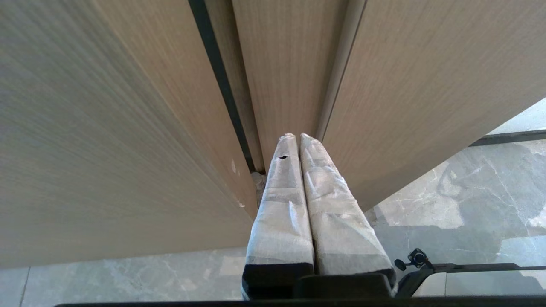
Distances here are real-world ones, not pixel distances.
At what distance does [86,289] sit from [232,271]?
36.9 centimetres

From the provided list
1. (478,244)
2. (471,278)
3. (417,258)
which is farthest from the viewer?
(478,244)

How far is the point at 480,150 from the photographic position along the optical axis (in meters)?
0.75

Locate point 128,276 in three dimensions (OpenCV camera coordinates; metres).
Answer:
(-0.364, 0.297, 0.691)

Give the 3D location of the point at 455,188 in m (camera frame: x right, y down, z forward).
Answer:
(0.465, 0.079, 0.711)

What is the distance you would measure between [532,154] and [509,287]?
1.600 ft

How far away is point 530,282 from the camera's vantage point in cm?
43.2

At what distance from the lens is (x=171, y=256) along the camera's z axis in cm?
70.6

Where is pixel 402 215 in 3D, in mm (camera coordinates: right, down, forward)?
(321, 143, 693)

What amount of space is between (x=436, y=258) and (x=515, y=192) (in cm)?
27.5

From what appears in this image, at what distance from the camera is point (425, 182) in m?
0.72

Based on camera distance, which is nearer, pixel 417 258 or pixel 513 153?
pixel 417 258

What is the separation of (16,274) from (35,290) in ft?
0.25

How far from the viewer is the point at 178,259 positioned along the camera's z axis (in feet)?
2.30

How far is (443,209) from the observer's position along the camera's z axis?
0.69m

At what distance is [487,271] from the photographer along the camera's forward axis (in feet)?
1.44

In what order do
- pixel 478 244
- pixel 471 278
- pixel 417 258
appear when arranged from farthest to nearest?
pixel 478 244, pixel 417 258, pixel 471 278

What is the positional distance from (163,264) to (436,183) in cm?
72.6

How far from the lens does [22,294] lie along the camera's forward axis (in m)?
0.69

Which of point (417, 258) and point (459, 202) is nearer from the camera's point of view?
point (417, 258)

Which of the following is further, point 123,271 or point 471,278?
point 123,271

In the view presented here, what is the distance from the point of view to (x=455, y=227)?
67.5 cm

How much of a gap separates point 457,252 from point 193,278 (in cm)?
63.3
